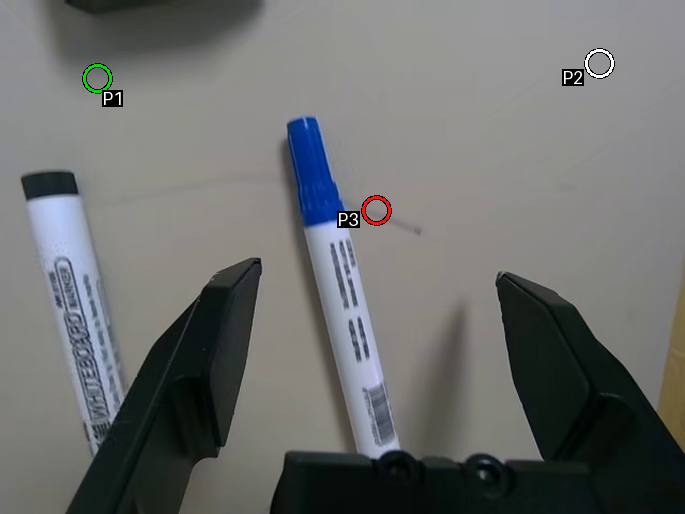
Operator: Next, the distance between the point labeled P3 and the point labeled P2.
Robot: Roughly 9.7cm.
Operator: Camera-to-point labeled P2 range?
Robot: Roughly 15.0cm.
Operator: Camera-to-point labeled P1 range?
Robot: Roughly 13.3cm.
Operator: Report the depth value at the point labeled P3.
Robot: Roughly 14.5cm.
